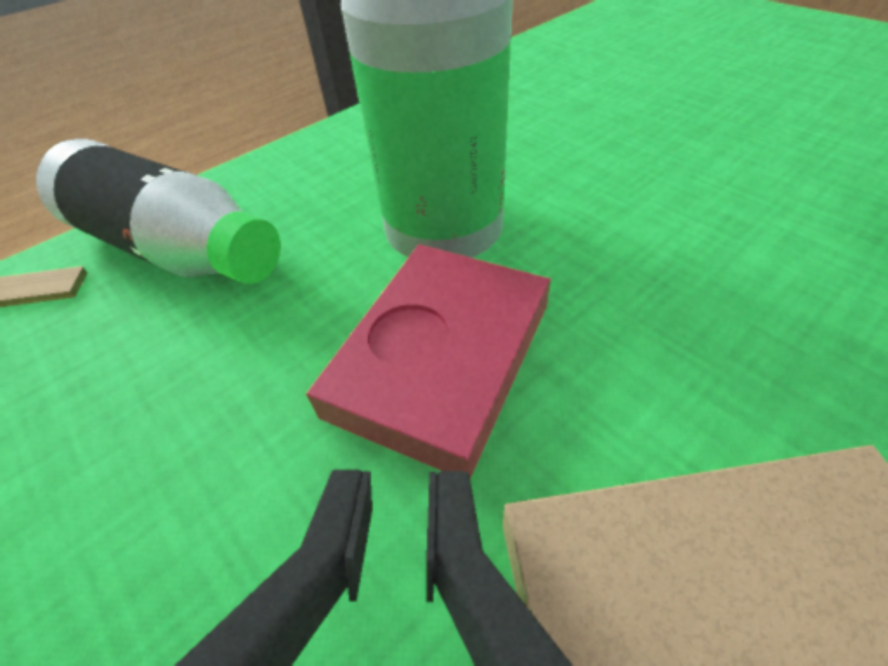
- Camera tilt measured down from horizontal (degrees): 50°
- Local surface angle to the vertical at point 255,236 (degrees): 0°
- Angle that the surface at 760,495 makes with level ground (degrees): 0°
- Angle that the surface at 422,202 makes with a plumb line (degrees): 0°
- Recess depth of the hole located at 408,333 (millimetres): 3 mm
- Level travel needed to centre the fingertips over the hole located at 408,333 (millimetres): 67 mm
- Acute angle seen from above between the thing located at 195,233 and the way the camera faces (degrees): 56°
